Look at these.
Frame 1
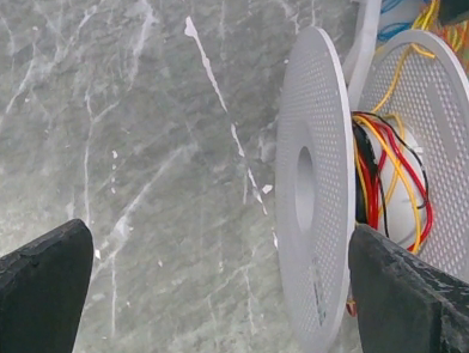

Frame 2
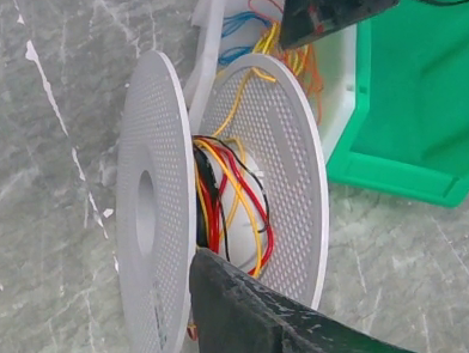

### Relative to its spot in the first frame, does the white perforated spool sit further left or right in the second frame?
left

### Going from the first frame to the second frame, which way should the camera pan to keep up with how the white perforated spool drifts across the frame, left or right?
left

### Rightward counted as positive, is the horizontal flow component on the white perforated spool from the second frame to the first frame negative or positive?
positive

